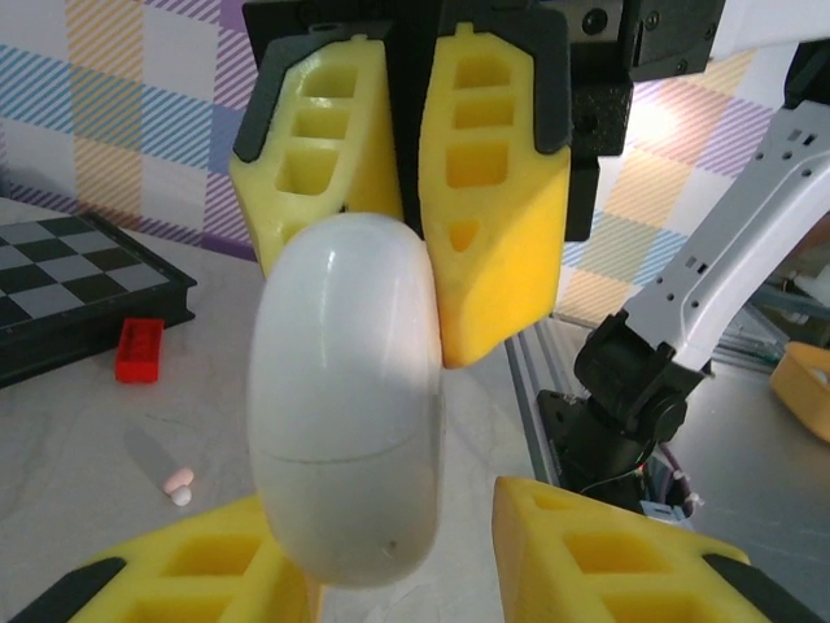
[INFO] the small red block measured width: 3.3 cm
